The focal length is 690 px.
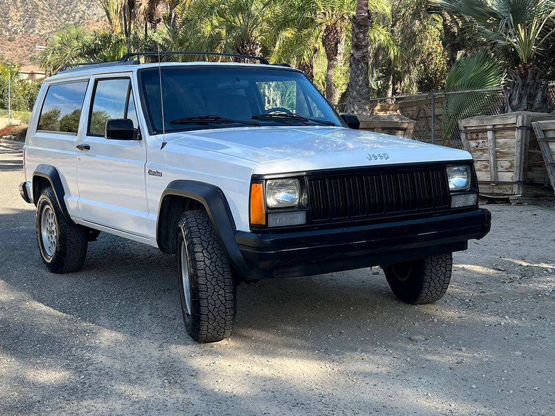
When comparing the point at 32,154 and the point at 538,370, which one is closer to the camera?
the point at 538,370

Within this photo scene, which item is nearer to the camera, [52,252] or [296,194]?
[296,194]

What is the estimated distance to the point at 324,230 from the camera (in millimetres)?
4402

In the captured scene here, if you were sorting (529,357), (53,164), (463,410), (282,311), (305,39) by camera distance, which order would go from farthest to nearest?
(305,39)
(53,164)
(282,311)
(529,357)
(463,410)

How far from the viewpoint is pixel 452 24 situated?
25.9 meters

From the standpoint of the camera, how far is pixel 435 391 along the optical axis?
4.03 metres

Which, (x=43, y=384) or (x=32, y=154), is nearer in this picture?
(x=43, y=384)

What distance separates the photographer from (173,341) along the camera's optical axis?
4.96m

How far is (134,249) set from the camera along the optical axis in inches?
326

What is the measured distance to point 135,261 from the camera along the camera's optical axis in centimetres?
764

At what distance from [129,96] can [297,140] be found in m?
1.67

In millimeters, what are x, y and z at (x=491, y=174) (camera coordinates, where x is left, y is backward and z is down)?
(-3456, -11234, -538)

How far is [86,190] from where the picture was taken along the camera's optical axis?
6.36m

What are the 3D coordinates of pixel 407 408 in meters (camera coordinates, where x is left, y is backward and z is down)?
(-0.71, -3.82, 1.09)

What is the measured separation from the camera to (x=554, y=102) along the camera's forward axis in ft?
42.3

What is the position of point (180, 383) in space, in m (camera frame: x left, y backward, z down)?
(0.58, -4.21, 1.06)

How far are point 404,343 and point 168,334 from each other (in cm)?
171

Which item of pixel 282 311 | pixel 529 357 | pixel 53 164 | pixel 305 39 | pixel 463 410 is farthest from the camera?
pixel 305 39

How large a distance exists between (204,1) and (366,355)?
20.0 metres

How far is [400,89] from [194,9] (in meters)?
15.0

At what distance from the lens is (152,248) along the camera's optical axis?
27.9ft

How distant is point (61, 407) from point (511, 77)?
1087 centimetres

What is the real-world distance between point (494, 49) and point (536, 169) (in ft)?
30.0
